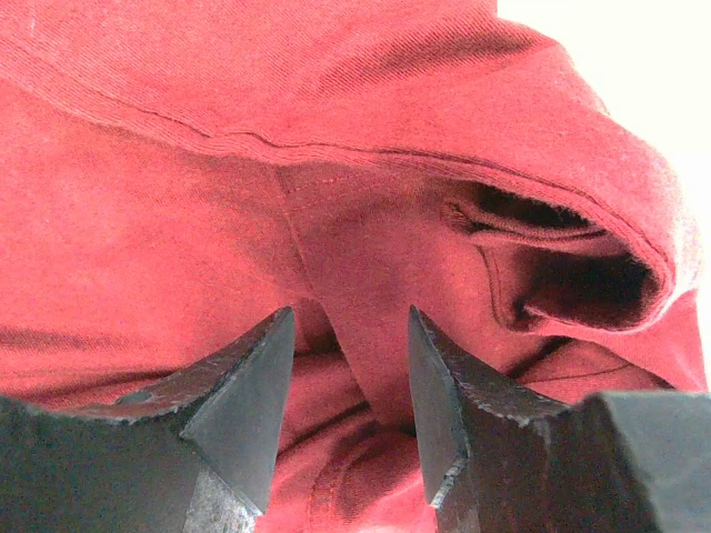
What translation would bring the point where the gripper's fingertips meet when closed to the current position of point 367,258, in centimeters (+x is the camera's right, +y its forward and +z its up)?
(0.6, 0.1, 2.1)

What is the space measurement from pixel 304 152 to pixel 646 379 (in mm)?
161

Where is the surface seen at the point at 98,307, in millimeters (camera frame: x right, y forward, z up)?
(-92, 149, -15)

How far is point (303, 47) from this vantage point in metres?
0.119

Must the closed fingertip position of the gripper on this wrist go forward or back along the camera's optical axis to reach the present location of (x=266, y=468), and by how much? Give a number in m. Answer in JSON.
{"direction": "back", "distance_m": 0.040}

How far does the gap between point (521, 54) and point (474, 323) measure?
10.1 centimetres

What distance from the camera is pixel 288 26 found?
0.117 metres

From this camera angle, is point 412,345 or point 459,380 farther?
point 412,345

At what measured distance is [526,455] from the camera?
4.7 centimetres

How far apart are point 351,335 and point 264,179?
0.209 feet

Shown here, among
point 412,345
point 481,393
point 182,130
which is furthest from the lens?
point 412,345

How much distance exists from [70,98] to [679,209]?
0.146 metres

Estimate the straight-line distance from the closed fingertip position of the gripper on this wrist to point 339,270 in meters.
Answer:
0.017

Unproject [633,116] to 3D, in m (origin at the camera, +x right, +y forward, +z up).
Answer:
(0.093, 0.150, 0.051)

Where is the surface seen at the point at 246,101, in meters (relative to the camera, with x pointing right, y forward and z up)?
(-0.031, 0.116, 0.043)

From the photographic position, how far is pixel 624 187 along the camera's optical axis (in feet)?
0.265

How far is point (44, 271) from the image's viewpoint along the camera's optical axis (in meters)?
0.139

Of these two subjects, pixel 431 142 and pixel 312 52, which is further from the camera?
pixel 312 52

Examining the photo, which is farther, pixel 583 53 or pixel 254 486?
pixel 583 53

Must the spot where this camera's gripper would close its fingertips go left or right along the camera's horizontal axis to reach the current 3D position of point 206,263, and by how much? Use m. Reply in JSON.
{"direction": "left", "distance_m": 0.048}

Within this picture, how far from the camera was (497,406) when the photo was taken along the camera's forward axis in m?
0.068

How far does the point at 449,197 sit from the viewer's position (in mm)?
118

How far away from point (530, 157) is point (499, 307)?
99 mm

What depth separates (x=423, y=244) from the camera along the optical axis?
6.08 inches

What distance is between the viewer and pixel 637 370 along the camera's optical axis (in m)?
0.170

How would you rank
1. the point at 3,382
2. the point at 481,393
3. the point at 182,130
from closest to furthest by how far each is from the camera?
the point at 481,393
the point at 182,130
the point at 3,382

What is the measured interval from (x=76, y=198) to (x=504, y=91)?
124mm
